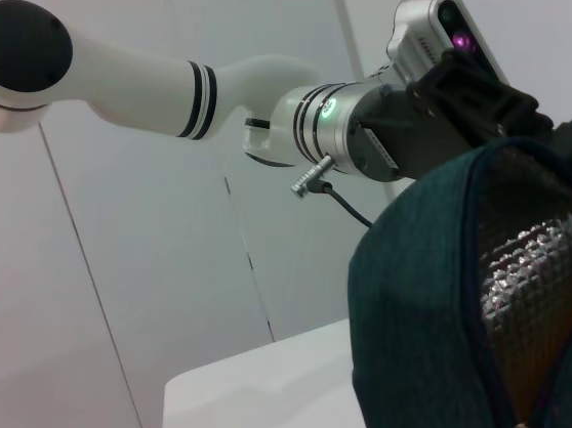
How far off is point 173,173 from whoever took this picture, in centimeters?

Its depth is about 136.5 cm.

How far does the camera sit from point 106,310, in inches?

Roughly 54.8 in from the viewpoint.

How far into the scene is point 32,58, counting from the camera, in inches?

The depth is 15.6 in.

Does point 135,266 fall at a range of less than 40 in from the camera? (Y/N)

N

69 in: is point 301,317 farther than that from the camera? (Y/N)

N

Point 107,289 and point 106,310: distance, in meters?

The distance is about 0.049 m.

